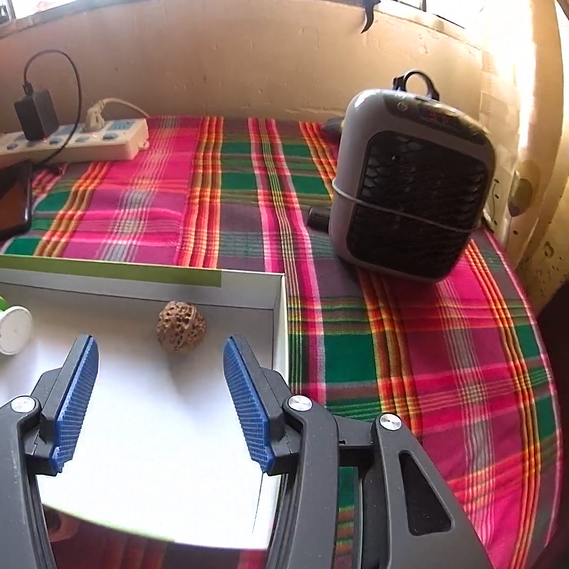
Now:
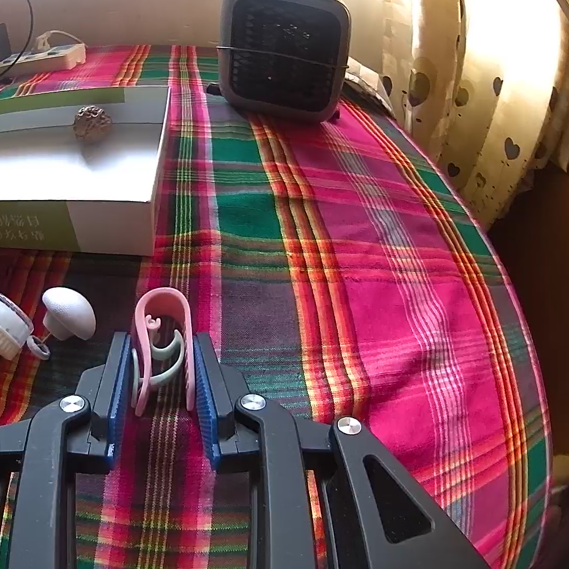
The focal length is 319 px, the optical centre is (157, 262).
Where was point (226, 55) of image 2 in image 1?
[347, 205]
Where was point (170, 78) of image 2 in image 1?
[260, 192]
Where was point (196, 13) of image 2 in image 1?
[272, 76]
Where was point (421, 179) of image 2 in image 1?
[517, 343]
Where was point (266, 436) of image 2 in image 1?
on the gripper
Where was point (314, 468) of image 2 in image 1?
on the gripper
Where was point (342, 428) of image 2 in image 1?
on the gripper
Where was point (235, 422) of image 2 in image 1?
on the gripper
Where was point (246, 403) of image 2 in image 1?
on the gripper
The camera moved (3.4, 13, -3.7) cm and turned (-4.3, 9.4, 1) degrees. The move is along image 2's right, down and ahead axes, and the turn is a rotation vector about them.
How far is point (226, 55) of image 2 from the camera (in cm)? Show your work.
Same point in image 1: (347, 205)
Lens distortion: too large to triangulate
Estimated depth ≈ 23.6 cm
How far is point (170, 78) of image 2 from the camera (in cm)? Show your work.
Same point in image 1: (260, 192)
Lens distortion: too large to triangulate
Estimated depth ≈ 34.0 cm
